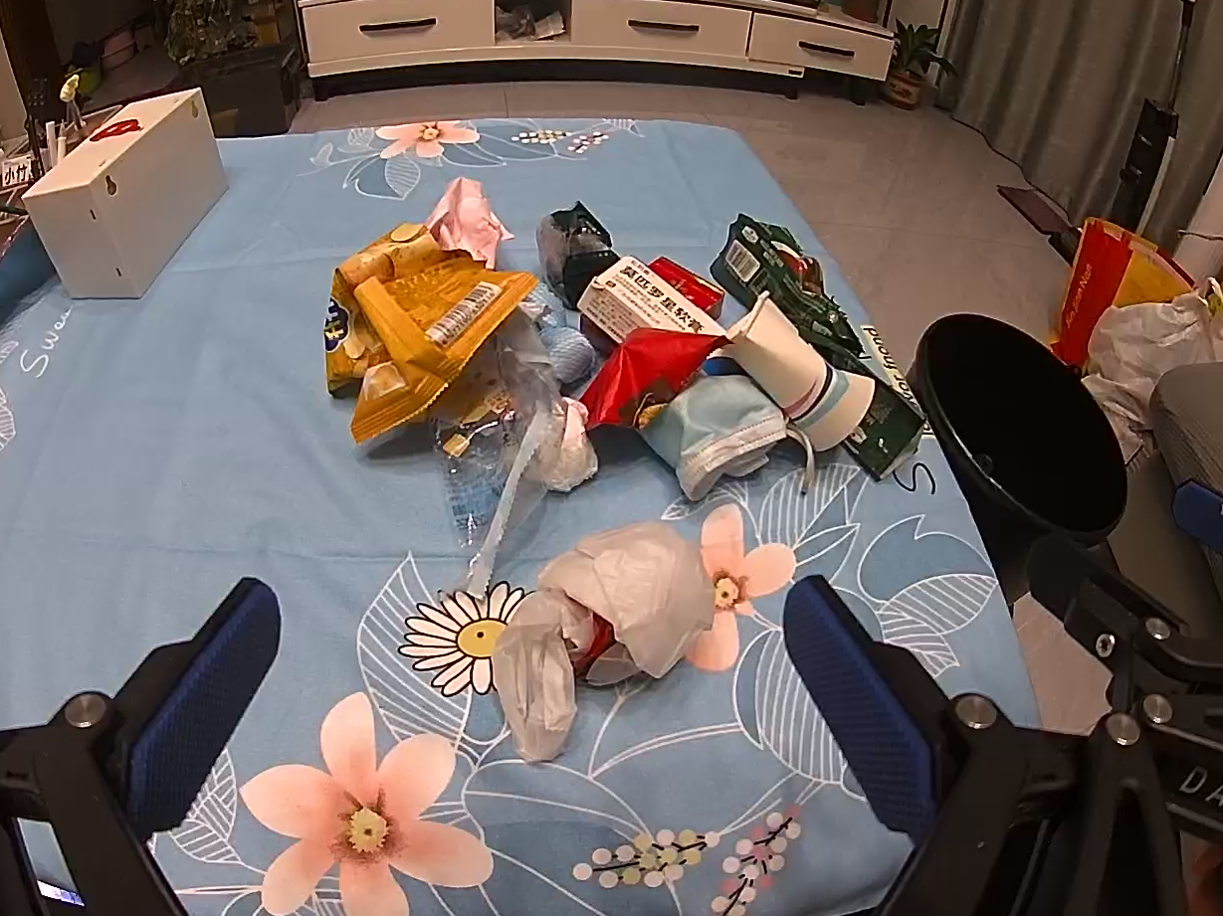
Question: If the gripper ignored the item closer to the image's top edge, which of the green packet seen at (794,289) or the blue face mask would it pick?
1: the blue face mask
2: the green packet
Answer: 1

Question: Which way should I slide the picture under the crop box to centre the paper cup, right or left?
1: right
2: left
Answer: 2

Question: Which vertical edge of the picture, left or right, is nearest to the black bucket seen at (1023,419)?
1: right
2: left
Answer: 1

Question: If someone assumed the red wrapper was exactly as large as the white box seen at (127,210), would they underestimate or overestimate the size of the red wrapper?
1: overestimate
2: underestimate
Answer: 1

